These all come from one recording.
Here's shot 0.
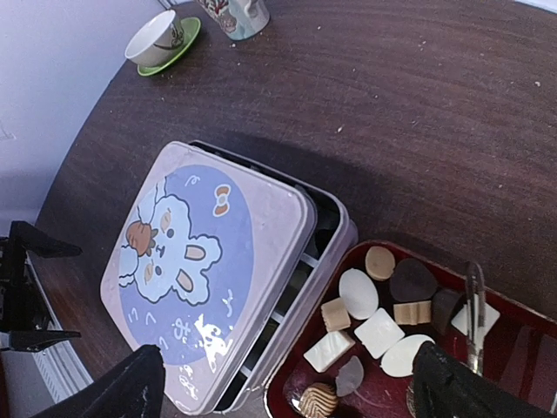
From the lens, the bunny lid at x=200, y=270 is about 20 centimeters away.
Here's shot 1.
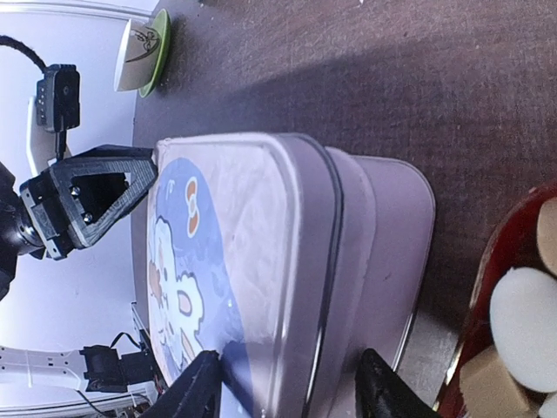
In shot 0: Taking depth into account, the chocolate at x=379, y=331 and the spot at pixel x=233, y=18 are 42 centimeters apart.
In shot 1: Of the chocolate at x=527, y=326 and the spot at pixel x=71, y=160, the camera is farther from the spot at pixel x=71, y=160.
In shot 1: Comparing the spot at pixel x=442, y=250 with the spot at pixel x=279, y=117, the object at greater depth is the spot at pixel x=279, y=117.
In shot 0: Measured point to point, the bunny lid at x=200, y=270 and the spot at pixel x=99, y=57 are 67 centimeters apart.
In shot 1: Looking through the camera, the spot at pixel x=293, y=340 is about 7 centimeters away.
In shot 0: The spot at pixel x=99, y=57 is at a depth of 56 centimeters.
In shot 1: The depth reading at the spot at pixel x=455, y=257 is 10 centimeters.
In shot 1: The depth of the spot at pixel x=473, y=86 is 9 centimeters.
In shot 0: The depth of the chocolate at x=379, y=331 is 19 centimeters.
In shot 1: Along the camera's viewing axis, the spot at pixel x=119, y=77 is 35 centimeters out.
